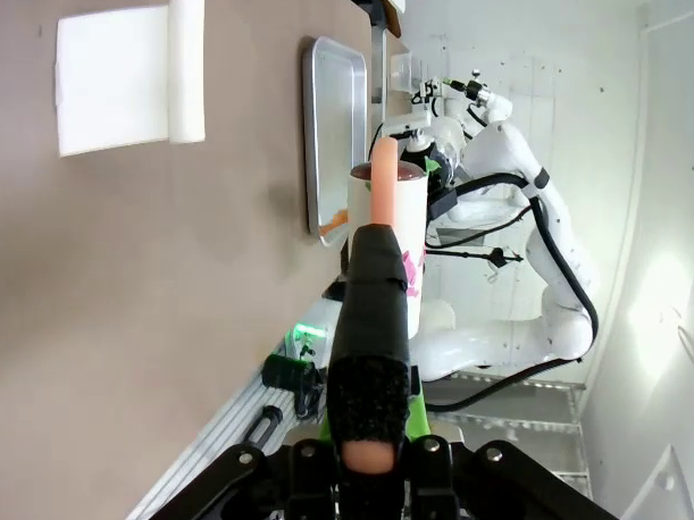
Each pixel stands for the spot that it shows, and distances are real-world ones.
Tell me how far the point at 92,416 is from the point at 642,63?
406.9 centimetres

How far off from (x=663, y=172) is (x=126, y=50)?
3.435 metres

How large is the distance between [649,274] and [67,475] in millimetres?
3521

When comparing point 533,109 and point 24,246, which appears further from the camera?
point 533,109

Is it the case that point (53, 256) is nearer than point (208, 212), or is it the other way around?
point (53, 256)

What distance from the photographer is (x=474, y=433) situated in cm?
345.6

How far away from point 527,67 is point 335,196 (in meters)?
3.126

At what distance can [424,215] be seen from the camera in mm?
196

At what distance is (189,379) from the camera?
42.1cm

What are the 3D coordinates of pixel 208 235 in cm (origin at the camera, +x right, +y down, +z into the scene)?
(-15.3, -2.7, 43.8)

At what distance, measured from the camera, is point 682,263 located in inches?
83.29

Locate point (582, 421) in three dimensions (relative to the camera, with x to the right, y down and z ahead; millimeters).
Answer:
(2385, 1624, 3483)

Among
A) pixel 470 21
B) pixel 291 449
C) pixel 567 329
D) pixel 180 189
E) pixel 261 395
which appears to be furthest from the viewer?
pixel 470 21

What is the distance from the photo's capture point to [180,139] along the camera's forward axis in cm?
26.4

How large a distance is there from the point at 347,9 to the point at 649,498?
10.133 ft

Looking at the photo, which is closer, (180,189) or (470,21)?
(180,189)

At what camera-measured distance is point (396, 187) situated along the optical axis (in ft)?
0.571

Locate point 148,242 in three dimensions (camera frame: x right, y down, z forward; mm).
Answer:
(-182, -17, 348)

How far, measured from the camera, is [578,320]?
79.5 centimetres

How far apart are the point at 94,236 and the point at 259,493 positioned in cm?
27.5

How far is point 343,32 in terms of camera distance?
75.9cm

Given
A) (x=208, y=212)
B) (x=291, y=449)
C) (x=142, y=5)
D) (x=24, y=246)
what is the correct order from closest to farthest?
(x=291, y=449) → (x=24, y=246) → (x=142, y=5) → (x=208, y=212)

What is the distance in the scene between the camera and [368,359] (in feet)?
0.284
